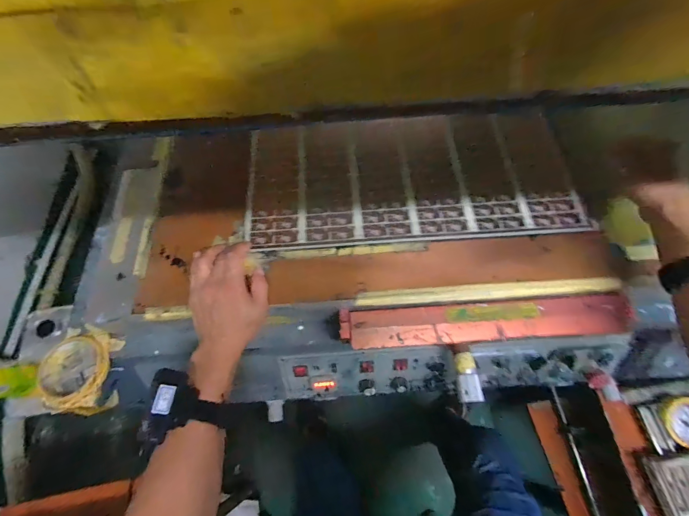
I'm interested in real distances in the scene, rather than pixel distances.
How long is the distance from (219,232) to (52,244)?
1.37 meters

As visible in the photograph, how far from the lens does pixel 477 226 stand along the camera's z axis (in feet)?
1.58

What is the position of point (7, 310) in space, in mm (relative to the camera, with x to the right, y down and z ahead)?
(-1248, 194, 1207)

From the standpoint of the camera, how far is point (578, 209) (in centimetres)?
49.2

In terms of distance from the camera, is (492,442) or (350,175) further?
(492,442)

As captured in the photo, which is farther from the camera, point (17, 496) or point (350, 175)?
point (17, 496)

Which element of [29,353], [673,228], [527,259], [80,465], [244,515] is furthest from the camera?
[80,465]

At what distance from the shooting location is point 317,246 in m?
0.48

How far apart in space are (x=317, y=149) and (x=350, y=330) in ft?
1.02

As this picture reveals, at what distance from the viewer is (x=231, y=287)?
406 millimetres

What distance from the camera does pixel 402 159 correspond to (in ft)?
1.76

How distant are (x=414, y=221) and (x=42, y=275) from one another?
1.58 meters

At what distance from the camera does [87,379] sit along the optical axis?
466 mm

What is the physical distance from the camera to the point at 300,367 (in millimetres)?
573

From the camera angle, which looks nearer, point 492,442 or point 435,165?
point 435,165

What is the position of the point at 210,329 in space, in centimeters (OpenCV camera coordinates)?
(-16.6, 8.9, 40.4)

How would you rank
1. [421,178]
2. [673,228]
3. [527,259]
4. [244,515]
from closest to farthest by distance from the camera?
1. [673,228]
2. [527,259]
3. [421,178]
4. [244,515]

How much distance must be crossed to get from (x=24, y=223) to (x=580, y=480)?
81.67 inches

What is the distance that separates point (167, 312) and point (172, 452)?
0.18 meters

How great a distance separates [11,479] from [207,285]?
1274 mm

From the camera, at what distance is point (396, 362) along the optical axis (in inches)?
22.67

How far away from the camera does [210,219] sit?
0.50 metres

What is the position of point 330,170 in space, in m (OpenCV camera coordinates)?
(-0.023, -0.144, 0.537)
